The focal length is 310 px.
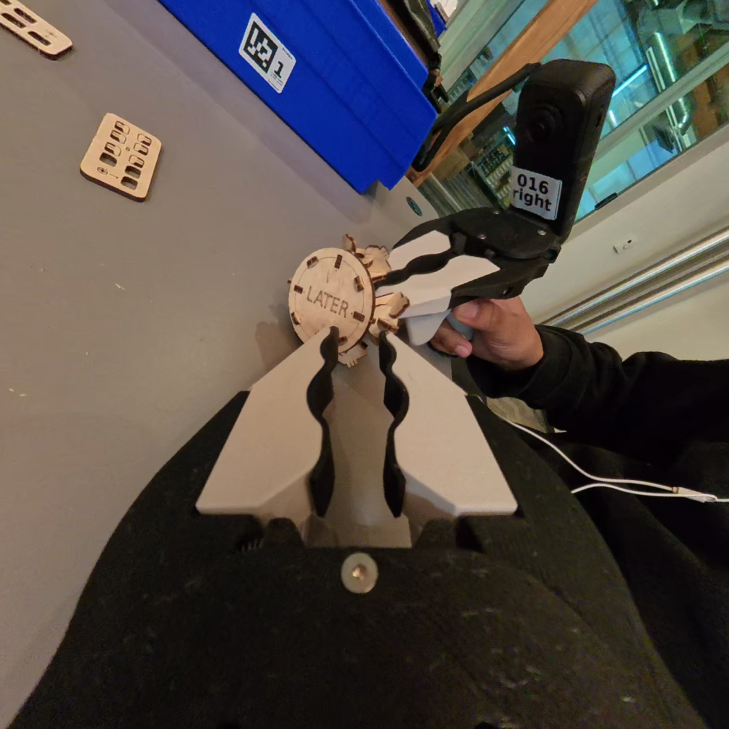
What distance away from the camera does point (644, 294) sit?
239.3 cm

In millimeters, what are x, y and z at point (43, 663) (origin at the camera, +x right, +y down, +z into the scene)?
(-82, 76, 78)

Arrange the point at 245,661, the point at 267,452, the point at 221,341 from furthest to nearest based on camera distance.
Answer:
the point at 221,341
the point at 267,452
the point at 245,661

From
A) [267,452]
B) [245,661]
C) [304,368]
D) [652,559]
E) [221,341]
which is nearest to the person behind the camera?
[245,661]

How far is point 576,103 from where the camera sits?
15.5 cm

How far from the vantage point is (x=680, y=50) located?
10.877 feet

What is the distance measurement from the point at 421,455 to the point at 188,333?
0.399 feet

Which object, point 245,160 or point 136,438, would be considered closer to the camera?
point 136,438

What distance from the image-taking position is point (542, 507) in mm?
64

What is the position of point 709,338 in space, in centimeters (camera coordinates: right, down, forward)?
(234.6, -17.4, 207.8)

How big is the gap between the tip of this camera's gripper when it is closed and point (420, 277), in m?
0.063

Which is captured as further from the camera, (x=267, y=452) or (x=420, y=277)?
(x=420, y=277)

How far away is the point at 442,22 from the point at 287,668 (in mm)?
2541

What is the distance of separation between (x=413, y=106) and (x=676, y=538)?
1.225ft

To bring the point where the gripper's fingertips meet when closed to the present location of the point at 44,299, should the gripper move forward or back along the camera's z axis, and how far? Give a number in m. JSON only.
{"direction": "back", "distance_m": 0.041}

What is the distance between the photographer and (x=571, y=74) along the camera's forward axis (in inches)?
6.10

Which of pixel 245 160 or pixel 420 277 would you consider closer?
pixel 420 277

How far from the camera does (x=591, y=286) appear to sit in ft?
9.097

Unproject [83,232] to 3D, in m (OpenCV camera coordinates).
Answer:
(-0.120, -0.056, 0.130)

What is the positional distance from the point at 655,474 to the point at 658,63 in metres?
5.880

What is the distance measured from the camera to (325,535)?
0.143m

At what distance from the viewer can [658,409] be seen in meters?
0.296

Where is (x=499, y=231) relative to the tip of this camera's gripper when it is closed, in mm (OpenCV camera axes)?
(94, -79, 62)

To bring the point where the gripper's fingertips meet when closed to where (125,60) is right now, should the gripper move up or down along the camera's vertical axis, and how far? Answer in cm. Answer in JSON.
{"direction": "up", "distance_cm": 17.5}

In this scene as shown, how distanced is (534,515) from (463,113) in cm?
207.7

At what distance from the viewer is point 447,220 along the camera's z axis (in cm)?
23.5

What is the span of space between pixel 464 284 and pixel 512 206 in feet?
0.338
